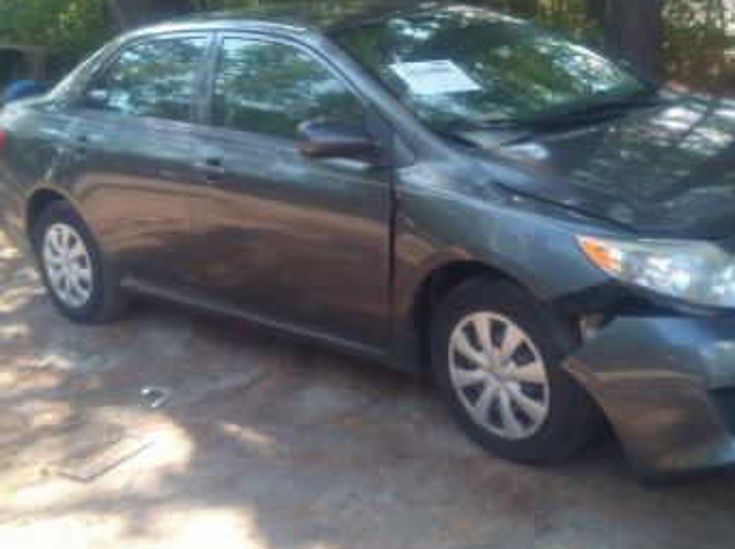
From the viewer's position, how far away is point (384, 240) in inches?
156

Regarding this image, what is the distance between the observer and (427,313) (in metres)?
3.99

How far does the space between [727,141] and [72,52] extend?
9.28m

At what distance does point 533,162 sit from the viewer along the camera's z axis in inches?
144

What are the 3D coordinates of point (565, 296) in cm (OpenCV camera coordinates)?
(66, 7, 333)

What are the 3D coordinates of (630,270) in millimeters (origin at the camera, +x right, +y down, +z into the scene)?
(844, -14, 3204)

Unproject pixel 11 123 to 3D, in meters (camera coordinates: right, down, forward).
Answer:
(-2.10, -0.90, 6.11)

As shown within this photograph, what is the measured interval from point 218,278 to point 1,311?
239cm

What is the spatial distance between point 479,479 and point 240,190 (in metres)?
1.69

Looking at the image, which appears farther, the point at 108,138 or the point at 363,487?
the point at 108,138

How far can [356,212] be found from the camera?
405cm

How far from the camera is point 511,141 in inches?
152

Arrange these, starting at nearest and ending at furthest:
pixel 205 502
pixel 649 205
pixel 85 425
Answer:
pixel 649 205, pixel 205 502, pixel 85 425

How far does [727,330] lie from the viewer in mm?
3066

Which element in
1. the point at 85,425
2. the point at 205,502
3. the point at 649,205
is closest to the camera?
the point at 649,205

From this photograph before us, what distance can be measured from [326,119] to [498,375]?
122 centimetres

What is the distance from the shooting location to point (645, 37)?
838cm

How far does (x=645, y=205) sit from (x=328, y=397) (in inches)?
74.7

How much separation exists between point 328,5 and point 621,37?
13.8 feet

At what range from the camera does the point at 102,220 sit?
5451mm

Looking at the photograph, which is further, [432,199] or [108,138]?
[108,138]

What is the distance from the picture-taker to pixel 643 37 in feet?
27.5

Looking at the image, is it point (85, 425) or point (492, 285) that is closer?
point (492, 285)
